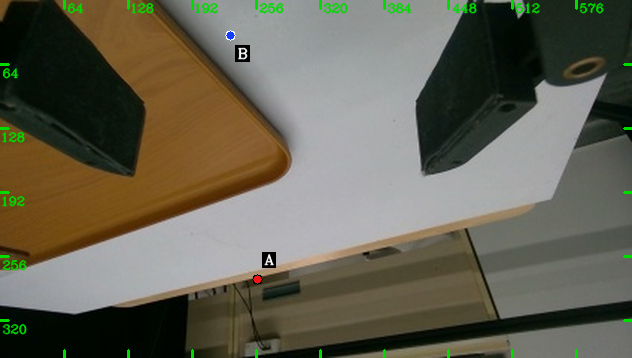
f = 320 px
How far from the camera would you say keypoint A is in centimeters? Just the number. 161
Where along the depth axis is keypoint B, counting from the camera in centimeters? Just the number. 16
